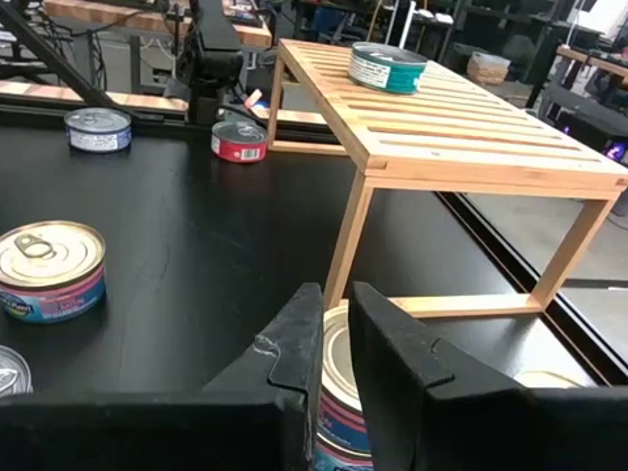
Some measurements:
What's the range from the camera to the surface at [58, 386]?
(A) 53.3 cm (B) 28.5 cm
B
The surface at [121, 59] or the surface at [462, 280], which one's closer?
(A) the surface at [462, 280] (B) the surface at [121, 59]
A
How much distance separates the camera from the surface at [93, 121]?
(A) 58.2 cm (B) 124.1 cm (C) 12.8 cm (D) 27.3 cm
A
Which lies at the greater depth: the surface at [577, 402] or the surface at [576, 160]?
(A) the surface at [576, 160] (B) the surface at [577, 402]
A
